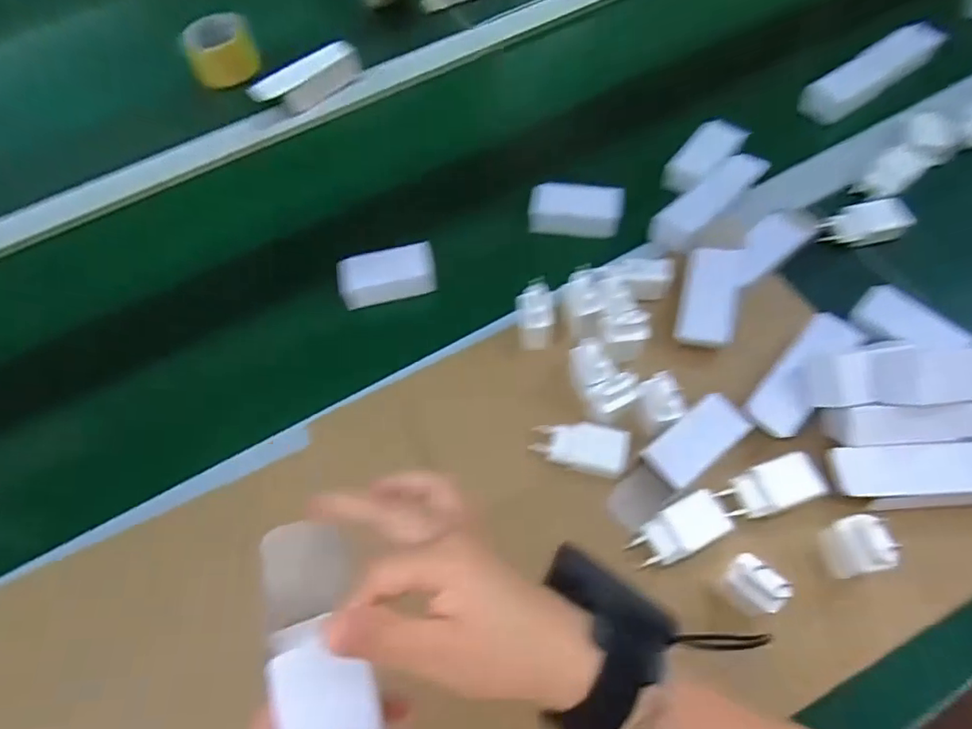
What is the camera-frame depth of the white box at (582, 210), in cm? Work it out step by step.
Edge pixels: (528, 206), (622, 214)
Real span parallel to the image plane: about 10.6 cm
Apparent span = sqrt((622 - 528)^2 + (214 - 206)^2) = 94 px
Focal length: about 580 px
Distance = focal length * real span / apparent span = 580 * 10.6 / 94 = 65.4 cm
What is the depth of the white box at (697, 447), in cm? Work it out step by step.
Edge pixels: (658, 473), (734, 407)
Real span parallel to the image plane: about 8.6 cm
Apparent span = sqrt((734 - 658)^2 + (473 - 407)^2) = 101 px
Distance = focal length * real span / apparent span = 580 * 8.6 / 101 = 49.4 cm
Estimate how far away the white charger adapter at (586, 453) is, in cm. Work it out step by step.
Edge pixels: (535, 430), (630, 453)
Real span parallel to the image plane: about 8.5 cm
Apparent span = sqrt((630 - 535)^2 + (453 - 430)^2) = 98 px
Distance = focal length * real span / apparent span = 580 * 8.5 / 98 = 50.3 cm
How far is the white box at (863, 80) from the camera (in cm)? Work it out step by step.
Edge pixels: (804, 115), (939, 29)
Real span parallel to the image plane: about 20.0 cm
Apparent span = sqrt((939 - 804)^2 + (115 - 29)^2) = 160 px
Distance = focal length * real span / apparent span = 580 * 20.0 / 160 = 72.5 cm
